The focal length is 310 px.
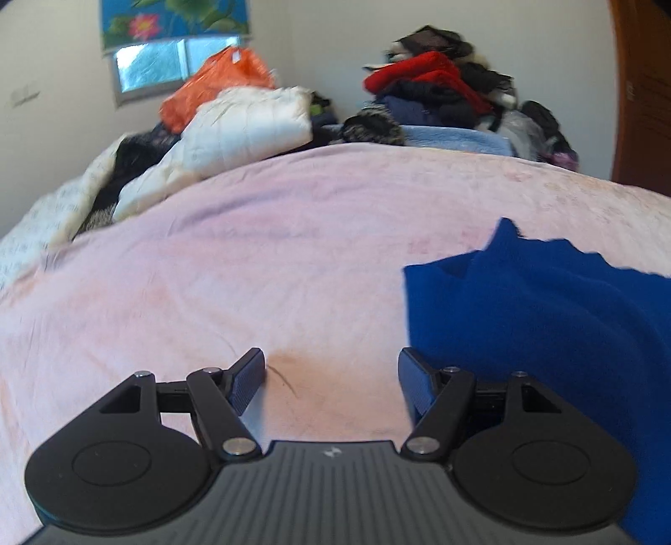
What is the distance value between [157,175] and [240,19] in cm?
227.0

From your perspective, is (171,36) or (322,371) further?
(171,36)

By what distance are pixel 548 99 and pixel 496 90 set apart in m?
0.562

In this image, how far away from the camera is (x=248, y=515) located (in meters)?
0.040

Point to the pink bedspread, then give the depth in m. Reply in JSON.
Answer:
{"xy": [251, 251], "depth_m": 0.274}

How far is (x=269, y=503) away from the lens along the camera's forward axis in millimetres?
43

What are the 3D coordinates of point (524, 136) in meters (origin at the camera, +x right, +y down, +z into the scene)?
(1.082, -0.798, 1.388)

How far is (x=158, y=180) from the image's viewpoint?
0.534 meters

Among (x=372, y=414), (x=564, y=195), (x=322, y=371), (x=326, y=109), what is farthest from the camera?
(x=326, y=109)

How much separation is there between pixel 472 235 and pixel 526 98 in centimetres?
215.1

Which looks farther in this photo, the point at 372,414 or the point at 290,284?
the point at 290,284

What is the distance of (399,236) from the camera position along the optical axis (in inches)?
10.73

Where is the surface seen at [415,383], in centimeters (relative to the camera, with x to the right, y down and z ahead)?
(3.3, 4.1, 11.5)

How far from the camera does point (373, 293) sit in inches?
8.23

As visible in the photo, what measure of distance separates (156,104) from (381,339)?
217.9 centimetres

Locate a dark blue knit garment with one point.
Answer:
(544,315)

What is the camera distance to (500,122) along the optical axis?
1.443 metres

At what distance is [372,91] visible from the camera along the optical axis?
1.645 meters

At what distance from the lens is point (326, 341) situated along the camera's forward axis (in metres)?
0.177
